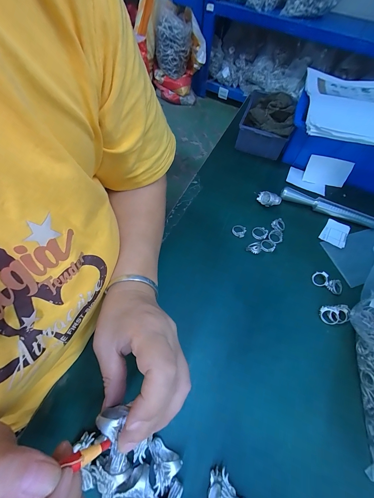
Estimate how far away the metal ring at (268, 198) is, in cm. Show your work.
Edges: (258, 194), (280, 203)
True size ~ 4.1 cm
Apparent size = sqrt((280 - 258)**2 + (203 - 194)**2) = 24 px
Focal length ~ 220 px
Depth = focal length * true size / apparent size = 220 * 4.1 / 24 = 37.6 cm
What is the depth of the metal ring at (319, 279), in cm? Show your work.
Edges: (311, 279), (328, 279)
True size ~ 2.6 cm
Apparent size = 328 - 311 = 17 px
Depth = focal length * true size / apparent size = 220 * 2.6 / 17 = 33.6 cm
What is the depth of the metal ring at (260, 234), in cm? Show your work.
Edges: (251, 232), (268, 232)
True size ~ 2.7 cm
Apparent size = 268 - 251 = 17 px
Depth = focal length * true size / apparent size = 220 * 2.7 / 17 = 34.9 cm
